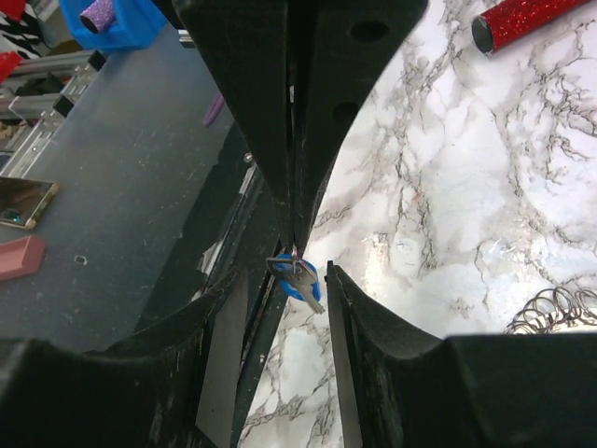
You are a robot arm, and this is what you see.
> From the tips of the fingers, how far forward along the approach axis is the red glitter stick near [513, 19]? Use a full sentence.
The approach depth from the fingertips to the red glitter stick near [513, 19] is about 0.303 metres.
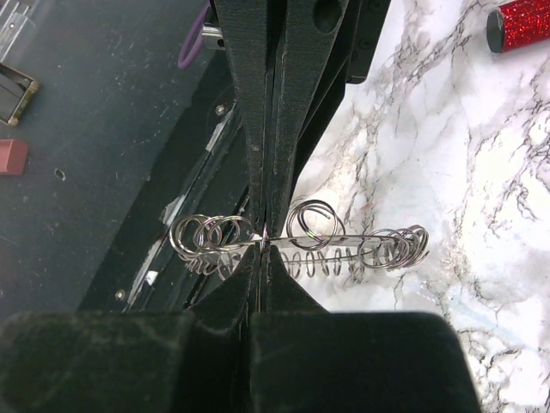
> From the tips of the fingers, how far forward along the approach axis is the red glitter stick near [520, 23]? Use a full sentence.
The approach depth from the fingertips to the red glitter stick near [520, 23] is about 0.216 metres.
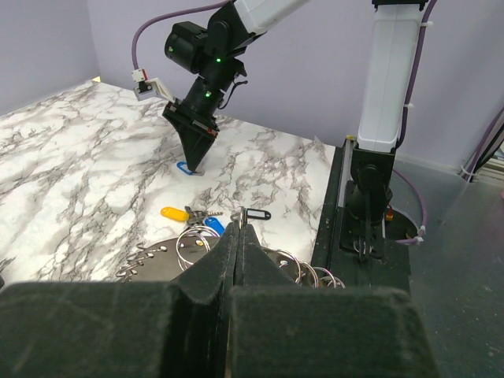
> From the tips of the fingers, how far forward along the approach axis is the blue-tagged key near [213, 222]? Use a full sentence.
The approach depth from the fingertips to the blue-tagged key near [213, 222] is about 0.202 metres.
